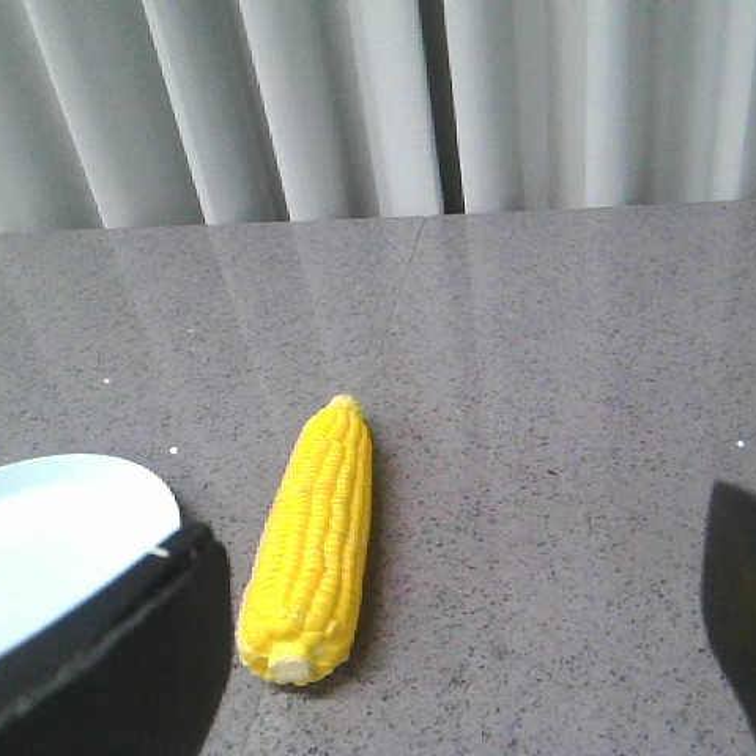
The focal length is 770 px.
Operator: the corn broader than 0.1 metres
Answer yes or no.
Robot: no
